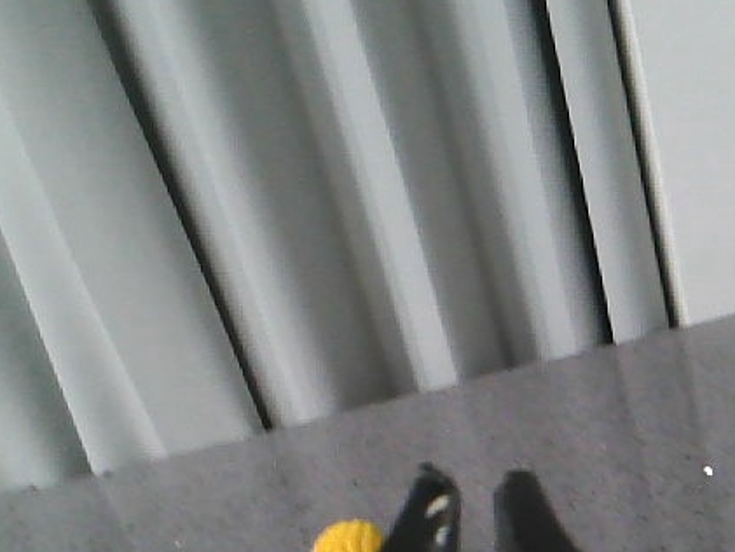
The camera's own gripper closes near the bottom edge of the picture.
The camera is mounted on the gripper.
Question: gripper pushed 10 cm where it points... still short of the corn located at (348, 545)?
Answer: yes

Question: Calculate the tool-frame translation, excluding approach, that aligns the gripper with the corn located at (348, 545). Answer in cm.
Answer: 6.4 cm left, 21.5 cm down

